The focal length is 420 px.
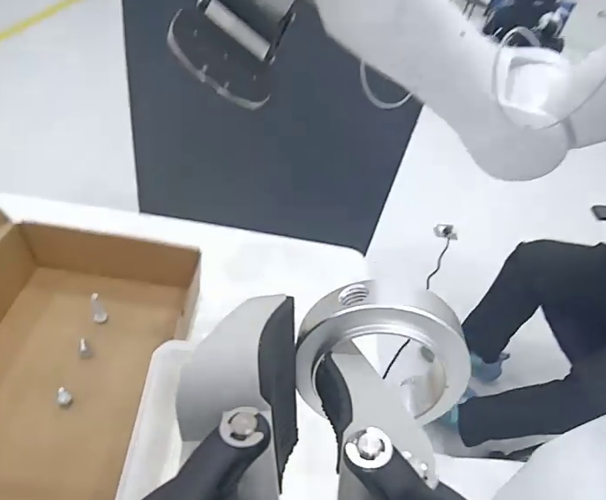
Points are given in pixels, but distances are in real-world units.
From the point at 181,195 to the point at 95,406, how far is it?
1.032 meters

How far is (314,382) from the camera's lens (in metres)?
0.119

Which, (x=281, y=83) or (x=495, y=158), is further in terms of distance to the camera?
(x=281, y=83)

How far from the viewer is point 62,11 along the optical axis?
365.8 cm

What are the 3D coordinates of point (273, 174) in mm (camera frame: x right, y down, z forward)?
(-88, -218, 1314)

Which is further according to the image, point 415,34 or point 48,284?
point 48,284

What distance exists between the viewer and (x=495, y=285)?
1255mm

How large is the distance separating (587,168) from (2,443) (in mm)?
4049

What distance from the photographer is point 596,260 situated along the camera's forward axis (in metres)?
1.081

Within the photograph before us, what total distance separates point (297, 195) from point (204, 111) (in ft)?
1.150

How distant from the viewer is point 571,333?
1.074 meters

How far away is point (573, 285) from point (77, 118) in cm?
244.0

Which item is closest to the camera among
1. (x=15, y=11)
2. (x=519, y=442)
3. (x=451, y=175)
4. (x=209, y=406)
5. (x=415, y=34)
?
(x=209, y=406)

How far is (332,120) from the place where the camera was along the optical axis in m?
1.210

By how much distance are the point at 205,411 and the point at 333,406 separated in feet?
0.121

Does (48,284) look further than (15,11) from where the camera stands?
No

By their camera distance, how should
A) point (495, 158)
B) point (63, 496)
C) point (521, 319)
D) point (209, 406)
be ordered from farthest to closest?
point (521, 319) → point (495, 158) → point (63, 496) → point (209, 406)

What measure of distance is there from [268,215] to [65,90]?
1.927 metres

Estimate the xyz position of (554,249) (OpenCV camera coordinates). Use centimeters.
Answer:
(67.9, -0.5, 114.1)

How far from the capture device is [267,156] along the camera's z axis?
1275 millimetres

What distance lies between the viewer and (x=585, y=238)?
250.5 cm

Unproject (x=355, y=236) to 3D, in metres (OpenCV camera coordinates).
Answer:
(0.177, -0.041, 1.446)

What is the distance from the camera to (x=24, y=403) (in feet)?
1.267
